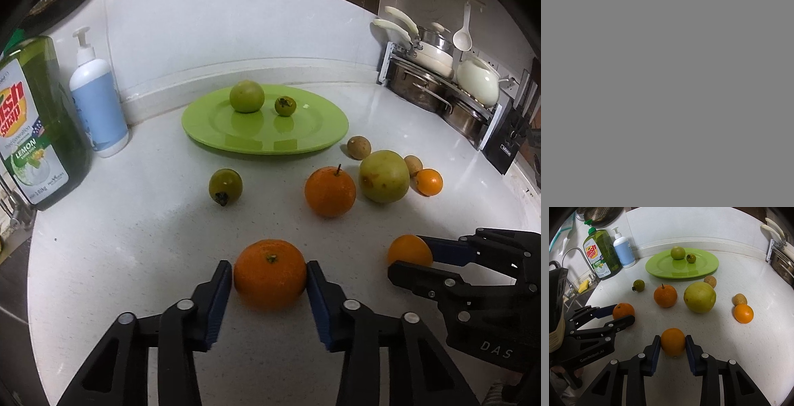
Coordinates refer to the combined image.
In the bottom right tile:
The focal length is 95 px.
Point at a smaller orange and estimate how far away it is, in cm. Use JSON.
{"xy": [673, 341], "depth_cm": 10.3}
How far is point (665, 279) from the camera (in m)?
0.228
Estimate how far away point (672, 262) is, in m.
0.273
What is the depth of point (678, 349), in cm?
10.1
